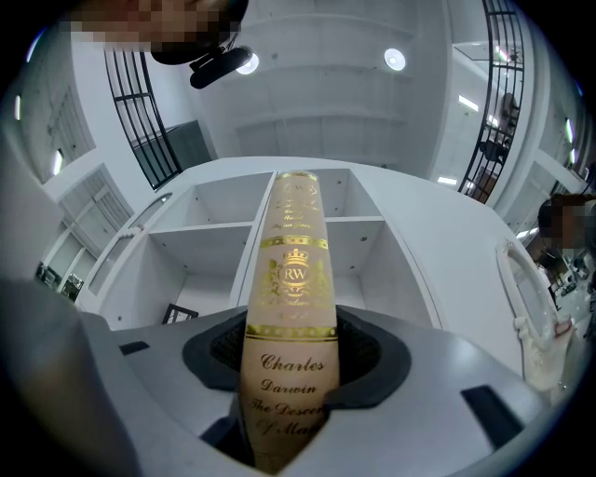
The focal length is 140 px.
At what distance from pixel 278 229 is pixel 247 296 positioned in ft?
0.457

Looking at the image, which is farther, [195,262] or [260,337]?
[195,262]

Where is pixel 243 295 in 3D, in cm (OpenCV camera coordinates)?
(-7.8, 8.7, 18.9)

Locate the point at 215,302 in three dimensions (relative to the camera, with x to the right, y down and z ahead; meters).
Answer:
(-0.274, 0.223, 0.409)

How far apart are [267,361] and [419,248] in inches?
26.67

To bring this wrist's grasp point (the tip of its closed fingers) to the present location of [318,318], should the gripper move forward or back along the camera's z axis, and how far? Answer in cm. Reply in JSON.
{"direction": "back", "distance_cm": 3.0}

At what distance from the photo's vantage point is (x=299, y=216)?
0.107 metres

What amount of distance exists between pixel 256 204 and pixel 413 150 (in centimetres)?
457.1

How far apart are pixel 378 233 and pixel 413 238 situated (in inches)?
15.79

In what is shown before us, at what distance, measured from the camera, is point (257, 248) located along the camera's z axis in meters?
0.252

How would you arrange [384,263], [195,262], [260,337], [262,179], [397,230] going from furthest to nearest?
1. [262,179]
2. [195,262]
3. [384,263]
4. [397,230]
5. [260,337]

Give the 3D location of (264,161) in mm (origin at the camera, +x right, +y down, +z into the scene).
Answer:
(-371, -866, 1496)

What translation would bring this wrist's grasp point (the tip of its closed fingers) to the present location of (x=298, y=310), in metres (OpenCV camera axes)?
(0.008, -0.010, -0.031)

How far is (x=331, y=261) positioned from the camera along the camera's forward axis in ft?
1.251

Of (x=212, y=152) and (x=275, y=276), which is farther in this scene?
(x=212, y=152)

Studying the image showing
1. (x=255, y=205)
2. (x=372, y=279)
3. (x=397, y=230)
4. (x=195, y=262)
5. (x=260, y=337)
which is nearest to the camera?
(x=260, y=337)

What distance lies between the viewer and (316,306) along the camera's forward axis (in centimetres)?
8.0

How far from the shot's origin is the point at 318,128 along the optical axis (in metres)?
3.189

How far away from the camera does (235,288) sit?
7.86 inches

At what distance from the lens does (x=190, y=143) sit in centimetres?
293.1

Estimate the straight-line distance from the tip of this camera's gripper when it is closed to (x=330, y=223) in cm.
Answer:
20.9

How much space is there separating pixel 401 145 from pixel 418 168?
96.6 cm

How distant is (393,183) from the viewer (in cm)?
92.2

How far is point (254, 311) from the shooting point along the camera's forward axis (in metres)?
0.079

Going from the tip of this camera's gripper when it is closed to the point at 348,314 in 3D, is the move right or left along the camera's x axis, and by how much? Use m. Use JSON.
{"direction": "right", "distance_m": 0.040}

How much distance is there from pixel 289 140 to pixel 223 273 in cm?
409.2

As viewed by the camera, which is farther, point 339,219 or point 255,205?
point 255,205
